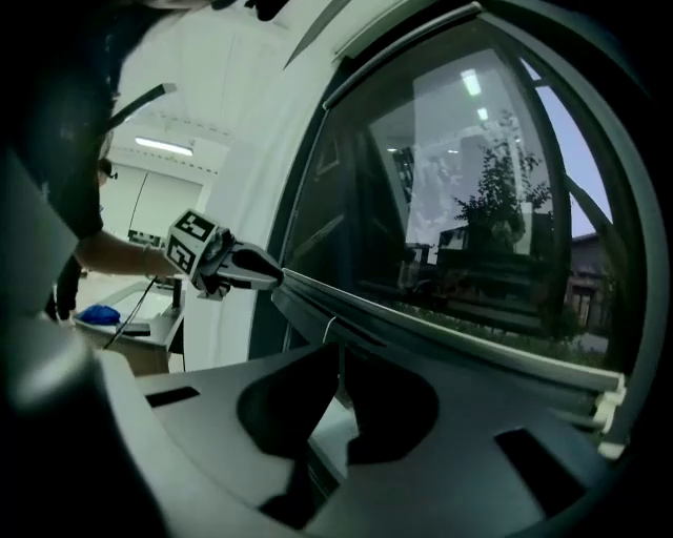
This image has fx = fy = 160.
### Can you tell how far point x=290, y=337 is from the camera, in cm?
57.6 centimetres

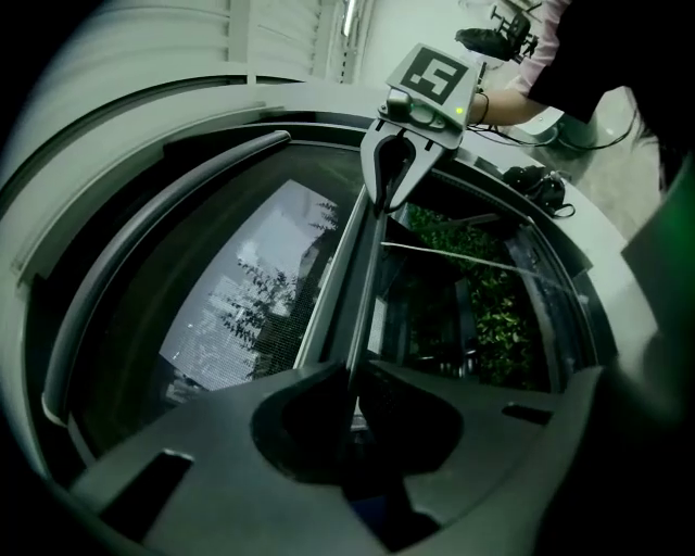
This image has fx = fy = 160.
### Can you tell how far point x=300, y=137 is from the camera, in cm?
36.2 centimetres

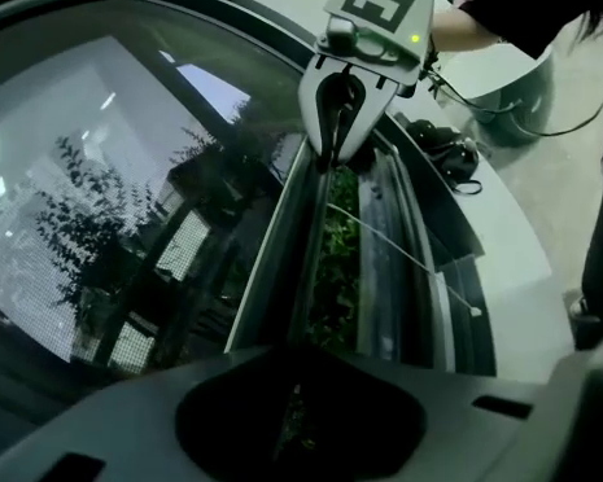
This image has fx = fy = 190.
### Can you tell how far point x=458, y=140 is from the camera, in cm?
79.5 centimetres

